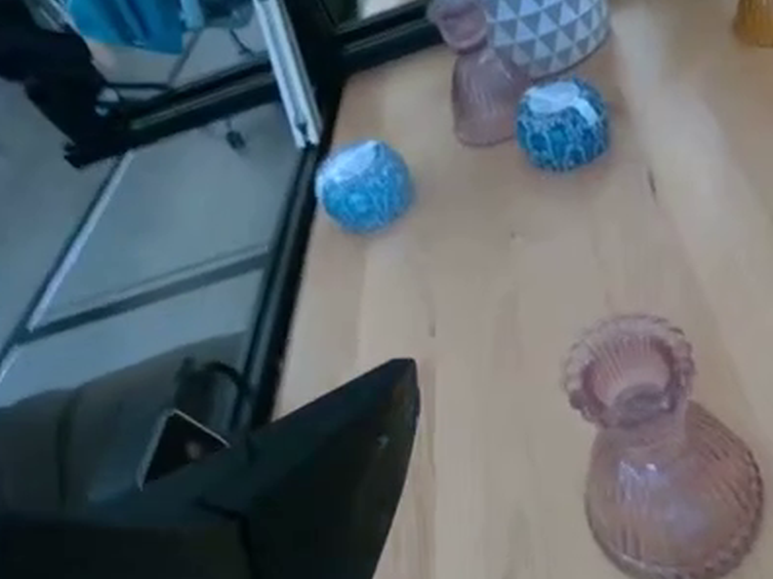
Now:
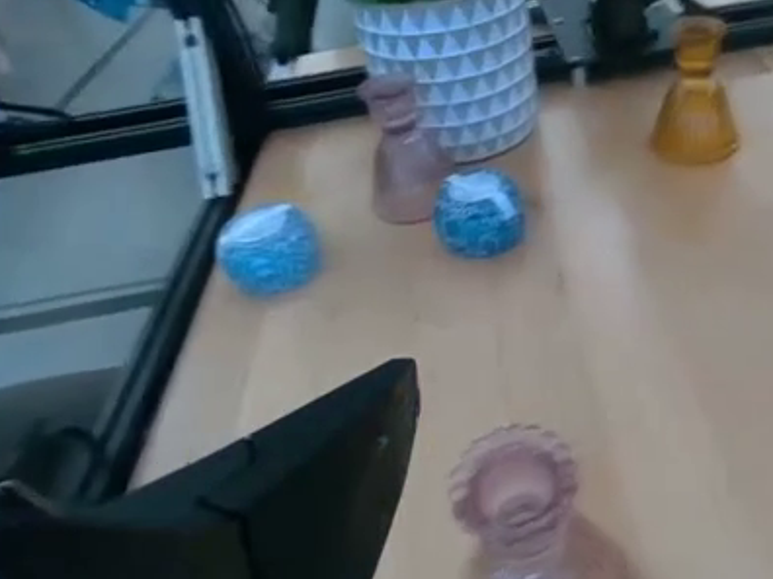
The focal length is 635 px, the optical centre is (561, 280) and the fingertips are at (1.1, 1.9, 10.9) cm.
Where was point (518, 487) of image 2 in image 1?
[633, 375]
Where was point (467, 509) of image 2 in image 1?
[584, 398]
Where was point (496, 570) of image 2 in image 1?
[619, 460]
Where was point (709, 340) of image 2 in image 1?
out of view
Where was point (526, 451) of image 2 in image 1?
[638, 339]
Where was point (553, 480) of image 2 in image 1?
[668, 364]
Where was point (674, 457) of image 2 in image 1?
out of view
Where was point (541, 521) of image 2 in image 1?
[661, 403]
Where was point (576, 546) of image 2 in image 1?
[696, 435]
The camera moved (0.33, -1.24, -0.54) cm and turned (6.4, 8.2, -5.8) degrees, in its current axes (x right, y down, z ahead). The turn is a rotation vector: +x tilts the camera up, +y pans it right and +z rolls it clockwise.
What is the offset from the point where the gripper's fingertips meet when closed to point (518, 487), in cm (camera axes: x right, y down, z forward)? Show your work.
Match in image 1: (633, 375)
Lens distortion: small
With the camera's turn undone = (633, 375) rotated by (-6.4, -8.2, 5.8) degrees = (529, 451)
Disparity in y = 451 − 487 = -36 px
Pixels from centre = 451 − 280 = 171 px
Depth = (focal length × move down − pixels from centre × move ahead) ÷ disparity = (635 × (-1.24) − 171 × (-0.54)) ÷ (-36) = (-787.4 − (-92.34)) ÷ (-36) = -695.06 ÷ (-36) = 19.3 cm
Right of the camera = (x − centre x) × depth ÷ focal length = (518 − 561) × 19.3 ÷ 635 = -1.3 cm
Down from the camera = (y − centre y) × depth ÷ focal length = (487 − 280) × 19.3 ÷ 635 = 6.3 cm
From the fingertips = (right, down, depth) − fingertips = (-1.3, 6.3, 19.3) − (1.1, 1.9, 10.9) = (-2.4, 4.4, 8.4) cm
If I closed now, would that point be between the fingertips? no
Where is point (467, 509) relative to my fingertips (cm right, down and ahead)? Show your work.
Match in image 1: (584, 398)
Lens distortion: small
With the camera's turn undone = (584, 398) rotated by (-6.4, -8.2, 5.8) degrees = (476, 471)
Disparity in y = 471 − 509 = -38 px
Pixels from centre = 471 − 280 = 191 px
Depth = (focal length × move down − pixels from centre × move ahead) ÷ disparity = (635 × (-1.24) − 191 × (-0.54)) ÷ (-38) = (-787.4 − (-103.14)) ÷ (-38) = -684.26 ÷ (-38) = 18.0 cm
Right of the camera = (x − centre x) × depth ÷ focal length = (467 − 561) × 18.0 ÷ 635 = -2.7 cm
Down from the camera = (y − centre y) × depth ÷ focal length = (509 − 280) × 18.0 ÷ 635 = 6.5 cm
From the fingertips = (right, down, depth) − fingertips = (-2.7, 6.5, 18.0) − (1.1, 1.9, 10.9) = (-3.8, 4.6, 7.1) cm
If I closed now, would that point be between the fingertips? no
